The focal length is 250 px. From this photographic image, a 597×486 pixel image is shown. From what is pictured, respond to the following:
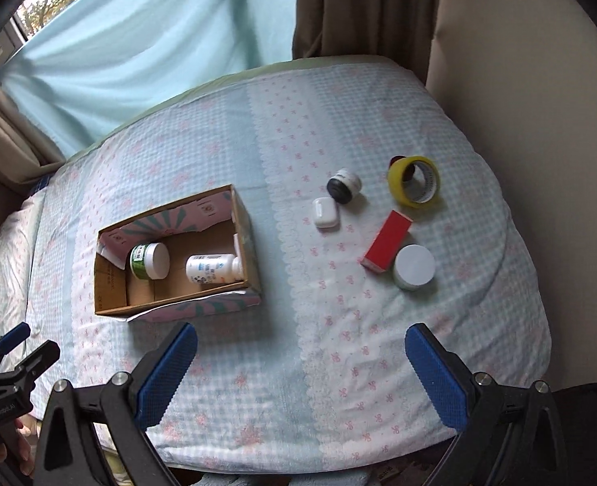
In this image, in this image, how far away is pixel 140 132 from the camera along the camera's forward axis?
61.9 cm

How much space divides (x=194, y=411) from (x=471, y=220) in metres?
0.639

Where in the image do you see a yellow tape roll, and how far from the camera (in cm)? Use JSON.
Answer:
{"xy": [415, 181], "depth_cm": 45.3}

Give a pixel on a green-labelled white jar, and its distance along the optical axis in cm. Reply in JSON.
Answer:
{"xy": [150, 260], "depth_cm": 38.6}

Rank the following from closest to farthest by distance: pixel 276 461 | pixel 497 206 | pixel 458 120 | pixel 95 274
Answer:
pixel 276 461, pixel 95 274, pixel 497 206, pixel 458 120

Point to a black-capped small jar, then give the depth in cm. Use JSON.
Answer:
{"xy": [343, 186], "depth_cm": 41.6}

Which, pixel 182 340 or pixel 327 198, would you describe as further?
pixel 327 198

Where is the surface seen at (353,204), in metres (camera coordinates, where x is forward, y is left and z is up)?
(0.453, -0.103, 0.072)

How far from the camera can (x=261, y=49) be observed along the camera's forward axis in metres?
0.771

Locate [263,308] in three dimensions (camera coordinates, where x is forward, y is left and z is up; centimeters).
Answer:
(40.3, 5.9, -11.0)

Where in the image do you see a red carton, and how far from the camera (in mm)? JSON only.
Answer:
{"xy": [387, 241], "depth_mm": 386}

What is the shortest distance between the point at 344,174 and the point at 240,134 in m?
0.293

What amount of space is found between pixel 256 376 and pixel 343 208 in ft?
1.098

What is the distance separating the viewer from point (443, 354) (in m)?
0.078

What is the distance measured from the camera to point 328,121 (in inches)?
20.96

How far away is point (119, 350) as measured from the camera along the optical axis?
0.390m

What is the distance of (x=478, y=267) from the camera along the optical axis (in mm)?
372

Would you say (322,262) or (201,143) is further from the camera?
(201,143)

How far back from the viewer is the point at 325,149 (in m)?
0.504

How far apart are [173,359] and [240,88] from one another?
745mm

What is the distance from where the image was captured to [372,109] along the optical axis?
1.758 feet

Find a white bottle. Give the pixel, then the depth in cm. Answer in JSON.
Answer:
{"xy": [212, 268], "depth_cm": 38.6}

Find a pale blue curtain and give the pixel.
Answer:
[137, 51]
